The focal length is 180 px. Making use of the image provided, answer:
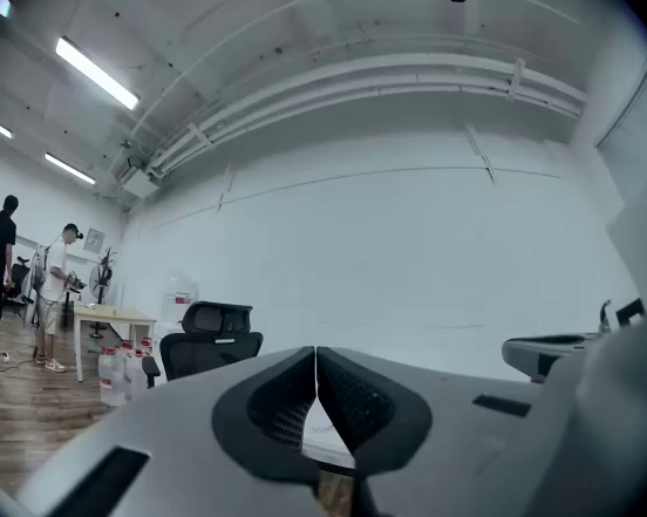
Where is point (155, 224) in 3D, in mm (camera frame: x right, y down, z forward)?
(-3126, -648, 2490)

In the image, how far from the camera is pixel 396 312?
963 millimetres

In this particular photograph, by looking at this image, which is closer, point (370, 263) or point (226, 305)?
point (226, 305)

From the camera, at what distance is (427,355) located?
32.83 inches

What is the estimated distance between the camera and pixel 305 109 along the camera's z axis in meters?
1.280

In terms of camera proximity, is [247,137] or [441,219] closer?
[441,219]

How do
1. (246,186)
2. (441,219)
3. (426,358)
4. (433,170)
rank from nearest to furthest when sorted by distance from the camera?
(426,358)
(441,219)
(433,170)
(246,186)

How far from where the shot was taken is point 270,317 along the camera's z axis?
1.213 m

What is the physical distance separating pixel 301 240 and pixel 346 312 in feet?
1.990

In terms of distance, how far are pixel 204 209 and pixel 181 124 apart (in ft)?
4.761

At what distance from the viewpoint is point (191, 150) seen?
1679 millimetres

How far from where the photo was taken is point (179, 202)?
2.283 meters

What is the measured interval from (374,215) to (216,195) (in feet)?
6.172

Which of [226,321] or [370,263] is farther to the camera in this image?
[370,263]

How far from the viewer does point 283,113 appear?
1328mm

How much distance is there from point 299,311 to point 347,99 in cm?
172.1

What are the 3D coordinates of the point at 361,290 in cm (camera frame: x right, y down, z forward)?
(23.4, 19.4, 106.5)

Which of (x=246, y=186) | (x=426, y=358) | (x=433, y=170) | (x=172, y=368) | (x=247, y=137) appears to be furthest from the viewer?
(x=247, y=137)

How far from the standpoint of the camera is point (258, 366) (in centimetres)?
8.0

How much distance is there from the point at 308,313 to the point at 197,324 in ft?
2.182

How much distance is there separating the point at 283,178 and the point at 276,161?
32.1 centimetres

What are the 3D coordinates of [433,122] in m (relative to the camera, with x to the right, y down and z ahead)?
(1.011, -1.239, 1.244)

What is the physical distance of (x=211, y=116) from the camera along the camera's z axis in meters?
1.303
